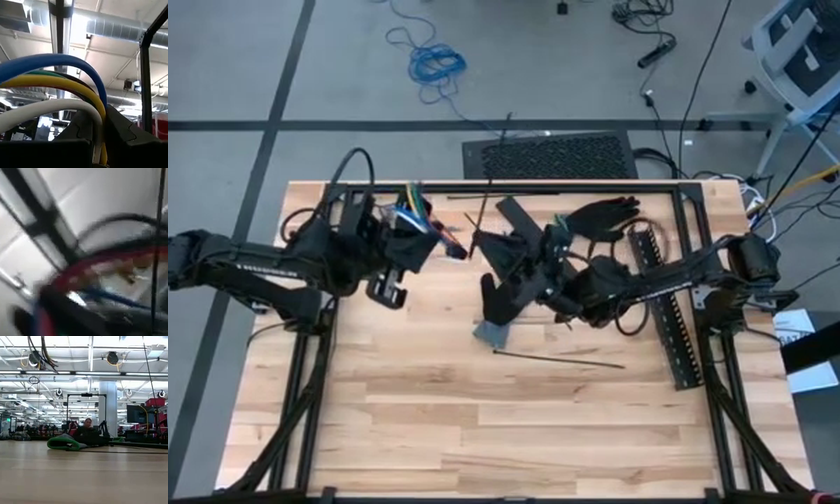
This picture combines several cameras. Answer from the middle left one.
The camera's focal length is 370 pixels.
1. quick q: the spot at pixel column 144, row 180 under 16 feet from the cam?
Yep.
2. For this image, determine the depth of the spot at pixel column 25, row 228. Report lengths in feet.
Approx. 6.4 feet.
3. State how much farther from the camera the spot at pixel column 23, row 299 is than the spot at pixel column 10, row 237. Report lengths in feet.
Approx. 2.2 feet.
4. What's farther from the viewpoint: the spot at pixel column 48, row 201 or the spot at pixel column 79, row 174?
The spot at pixel column 79, row 174.
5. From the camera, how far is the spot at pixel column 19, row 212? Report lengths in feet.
Approx. 5.9 feet.
